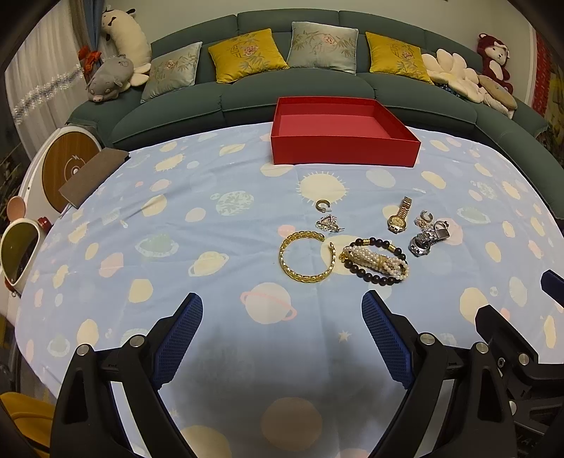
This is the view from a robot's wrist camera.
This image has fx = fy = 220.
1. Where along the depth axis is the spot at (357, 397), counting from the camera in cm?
13.0
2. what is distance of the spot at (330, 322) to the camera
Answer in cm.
17.4
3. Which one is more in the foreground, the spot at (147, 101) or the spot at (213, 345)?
spot at (213, 345)
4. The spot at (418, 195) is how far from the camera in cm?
26.6
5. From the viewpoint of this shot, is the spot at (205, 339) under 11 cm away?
No.
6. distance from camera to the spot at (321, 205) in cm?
26.6
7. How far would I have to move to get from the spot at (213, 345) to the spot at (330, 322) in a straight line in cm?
10.3
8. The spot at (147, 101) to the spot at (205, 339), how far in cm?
149.8
